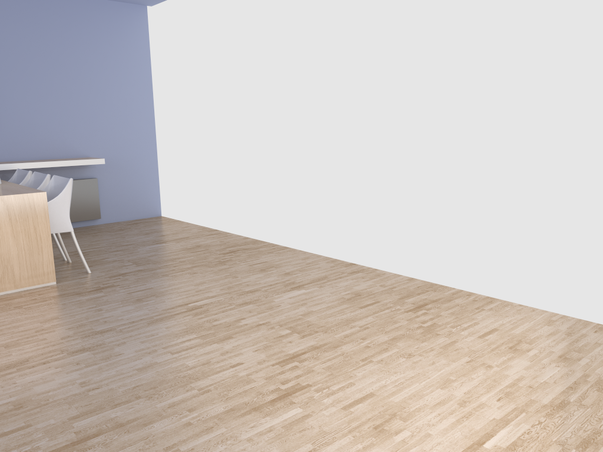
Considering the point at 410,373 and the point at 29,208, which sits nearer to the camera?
the point at 410,373

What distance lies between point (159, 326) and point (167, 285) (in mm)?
841

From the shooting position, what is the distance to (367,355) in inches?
106

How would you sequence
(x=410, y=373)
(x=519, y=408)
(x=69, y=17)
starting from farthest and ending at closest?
(x=69, y=17)
(x=410, y=373)
(x=519, y=408)

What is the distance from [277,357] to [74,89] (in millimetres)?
4874

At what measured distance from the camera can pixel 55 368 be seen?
261cm

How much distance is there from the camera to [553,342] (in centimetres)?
280

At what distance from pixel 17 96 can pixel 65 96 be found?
506mm

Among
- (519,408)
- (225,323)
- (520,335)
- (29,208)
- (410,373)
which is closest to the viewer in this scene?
(519,408)

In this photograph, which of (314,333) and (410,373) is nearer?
(410,373)

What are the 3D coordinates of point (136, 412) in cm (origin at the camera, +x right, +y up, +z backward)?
(-69, -78, -218)

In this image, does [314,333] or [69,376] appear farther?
[314,333]

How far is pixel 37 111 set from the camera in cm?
592

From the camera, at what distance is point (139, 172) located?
6813 mm

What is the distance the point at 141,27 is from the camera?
659 cm

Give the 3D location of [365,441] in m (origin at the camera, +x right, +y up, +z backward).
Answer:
(0.24, -0.81, -1.96)

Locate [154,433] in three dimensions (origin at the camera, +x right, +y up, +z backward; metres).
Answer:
(-0.57, -0.81, -2.03)

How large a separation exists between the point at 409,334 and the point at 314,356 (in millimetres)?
601

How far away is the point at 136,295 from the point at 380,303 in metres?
1.72

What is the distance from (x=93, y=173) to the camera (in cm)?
643

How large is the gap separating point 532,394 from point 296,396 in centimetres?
102

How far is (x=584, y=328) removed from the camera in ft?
9.78

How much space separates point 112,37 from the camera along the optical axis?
636cm
